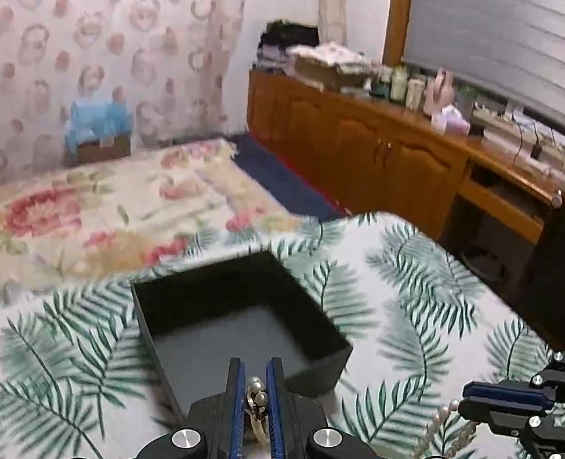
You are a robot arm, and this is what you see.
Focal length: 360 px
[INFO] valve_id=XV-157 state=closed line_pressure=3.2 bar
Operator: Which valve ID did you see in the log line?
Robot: XV-157
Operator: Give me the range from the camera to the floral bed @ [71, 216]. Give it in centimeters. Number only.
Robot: 94.2
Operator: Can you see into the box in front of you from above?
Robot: Yes, it's open at the top.
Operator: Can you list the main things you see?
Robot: Box, beads, leaf-print cloth, bed, cabinet, curtain
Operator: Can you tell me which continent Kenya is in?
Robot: Africa
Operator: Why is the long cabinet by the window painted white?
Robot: The long cabinet isn't white; it's brown wood.
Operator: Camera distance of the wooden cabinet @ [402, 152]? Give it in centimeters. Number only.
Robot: 145.3
